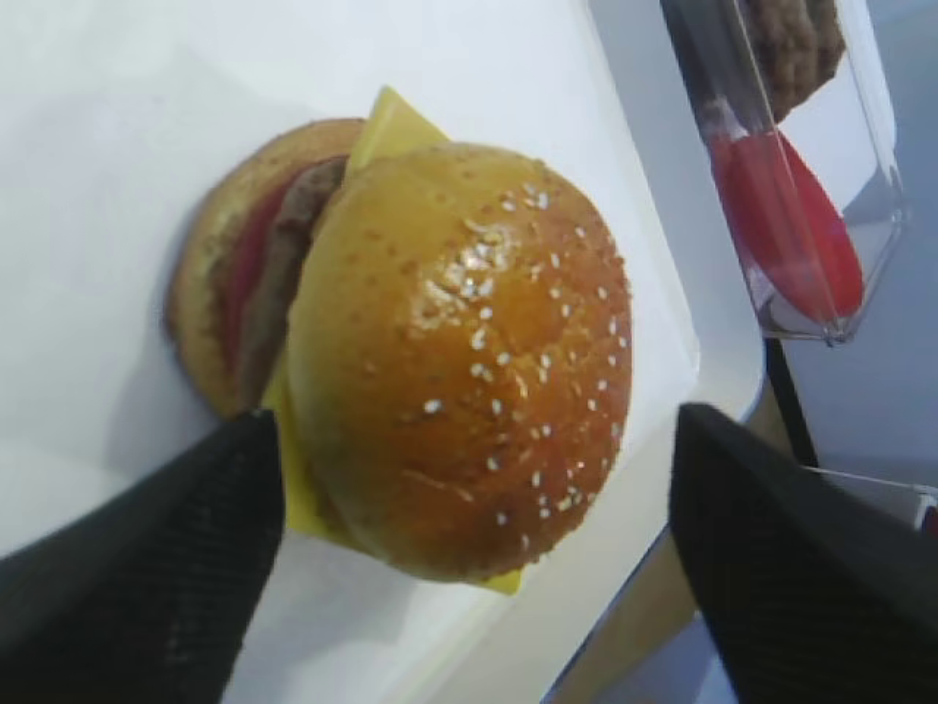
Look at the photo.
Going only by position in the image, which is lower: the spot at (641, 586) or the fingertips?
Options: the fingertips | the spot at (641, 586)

the spot at (641, 586)

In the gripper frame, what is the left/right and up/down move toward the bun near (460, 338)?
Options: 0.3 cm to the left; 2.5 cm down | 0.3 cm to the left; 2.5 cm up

0.3 cm to the left; 2.5 cm up

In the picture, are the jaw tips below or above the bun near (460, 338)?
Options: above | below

below

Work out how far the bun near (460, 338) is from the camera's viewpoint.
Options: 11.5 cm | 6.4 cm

11.5 cm

